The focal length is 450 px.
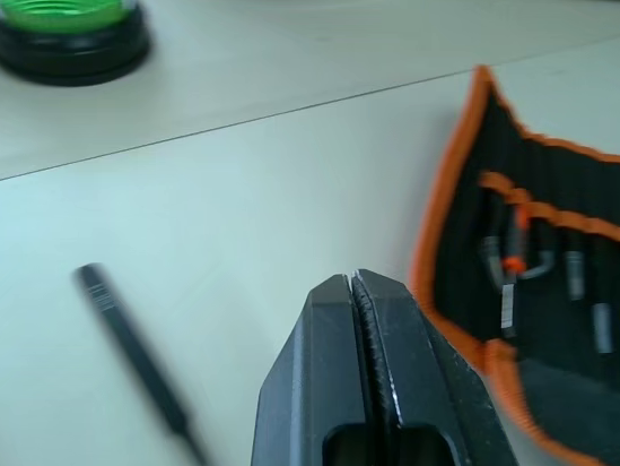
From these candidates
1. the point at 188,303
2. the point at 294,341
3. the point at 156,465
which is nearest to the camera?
the point at 294,341

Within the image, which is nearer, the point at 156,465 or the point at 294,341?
the point at 294,341

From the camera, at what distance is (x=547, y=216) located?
216mm

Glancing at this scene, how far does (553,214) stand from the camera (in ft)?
0.717

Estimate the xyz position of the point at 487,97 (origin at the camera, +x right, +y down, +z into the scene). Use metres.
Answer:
(0.097, -0.074, 0.244)

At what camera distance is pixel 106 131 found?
0.215 meters

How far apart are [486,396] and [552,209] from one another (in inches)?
7.36

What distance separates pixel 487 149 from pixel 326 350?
19.7 cm

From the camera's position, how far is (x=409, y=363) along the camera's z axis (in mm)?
64

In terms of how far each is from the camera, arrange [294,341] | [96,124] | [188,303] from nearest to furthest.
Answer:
[294,341]
[188,303]
[96,124]

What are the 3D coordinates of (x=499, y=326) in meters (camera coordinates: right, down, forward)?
(0.076, 0.038, 0.178)

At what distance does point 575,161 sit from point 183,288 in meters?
0.222

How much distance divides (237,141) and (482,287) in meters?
0.134

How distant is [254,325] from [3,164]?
133 mm

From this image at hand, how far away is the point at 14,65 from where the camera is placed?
0.235 meters

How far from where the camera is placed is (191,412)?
13.9cm

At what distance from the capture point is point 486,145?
0.232m

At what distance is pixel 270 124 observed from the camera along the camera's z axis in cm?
23.5

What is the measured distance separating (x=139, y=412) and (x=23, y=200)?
10.4 centimetres

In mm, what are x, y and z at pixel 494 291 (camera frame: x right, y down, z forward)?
(78, 25, 188)

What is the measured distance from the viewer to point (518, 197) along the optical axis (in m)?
0.221

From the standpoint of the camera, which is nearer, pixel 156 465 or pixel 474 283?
pixel 156 465

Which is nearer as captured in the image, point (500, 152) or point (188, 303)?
point (188, 303)
